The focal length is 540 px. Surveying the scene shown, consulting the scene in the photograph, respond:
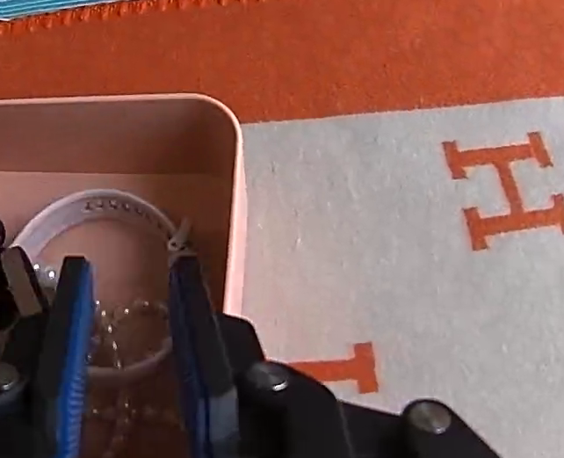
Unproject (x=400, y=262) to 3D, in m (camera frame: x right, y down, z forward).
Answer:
(0.041, 0.012, 0.181)

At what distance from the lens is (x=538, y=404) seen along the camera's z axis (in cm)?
16.0

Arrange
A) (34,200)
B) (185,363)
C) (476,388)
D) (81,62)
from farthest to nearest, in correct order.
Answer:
(81,62)
(34,200)
(476,388)
(185,363)

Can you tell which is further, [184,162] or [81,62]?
[81,62]

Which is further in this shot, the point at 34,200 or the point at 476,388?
the point at 34,200

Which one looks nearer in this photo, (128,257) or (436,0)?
(128,257)

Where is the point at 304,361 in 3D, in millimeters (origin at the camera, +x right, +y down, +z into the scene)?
(9, 42, 168)

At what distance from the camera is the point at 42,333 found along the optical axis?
8.9 cm

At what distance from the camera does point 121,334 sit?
167 millimetres

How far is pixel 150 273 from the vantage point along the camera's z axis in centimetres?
17.6

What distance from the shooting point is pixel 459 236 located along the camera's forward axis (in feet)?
0.607

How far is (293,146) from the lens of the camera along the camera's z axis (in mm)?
200

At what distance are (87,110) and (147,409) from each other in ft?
0.314

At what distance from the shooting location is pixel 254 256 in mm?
183

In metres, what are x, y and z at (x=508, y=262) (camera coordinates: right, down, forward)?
(0.081, 0.014, 0.180)

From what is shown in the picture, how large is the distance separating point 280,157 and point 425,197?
56mm

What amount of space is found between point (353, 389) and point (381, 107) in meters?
0.106

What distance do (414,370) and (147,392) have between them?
0.084 m

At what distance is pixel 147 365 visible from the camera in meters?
0.154

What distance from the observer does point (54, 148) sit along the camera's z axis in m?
0.176

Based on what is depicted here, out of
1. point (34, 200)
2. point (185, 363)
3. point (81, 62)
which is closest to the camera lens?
point (185, 363)

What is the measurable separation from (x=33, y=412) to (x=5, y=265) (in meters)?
0.089

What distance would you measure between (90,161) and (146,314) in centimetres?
6.0
